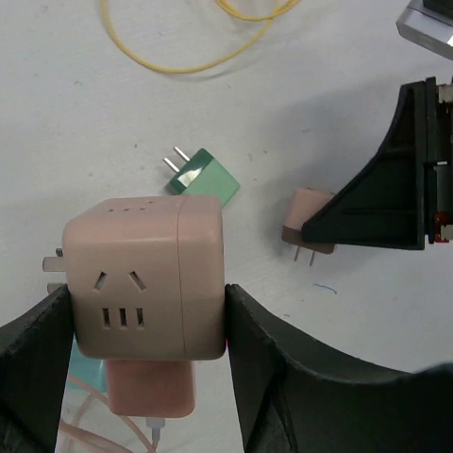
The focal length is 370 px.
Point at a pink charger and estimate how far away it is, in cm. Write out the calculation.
Location: (150, 387)
Opposite edges: (106, 388), (193, 389)
Apparent span = sqrt((193 - 106)^2 + (389 - 388)^2) = 87 px
True span ≈ 3.6 cm
Distance from the camera = focal length * true span / apparent span = 370 * 3.6 / 87 = 15.3 cm
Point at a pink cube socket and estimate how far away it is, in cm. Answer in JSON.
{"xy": [143, 274], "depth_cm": 12.7}
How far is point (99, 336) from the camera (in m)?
0.133
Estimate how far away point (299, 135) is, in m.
0.336
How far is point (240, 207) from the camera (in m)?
0.318
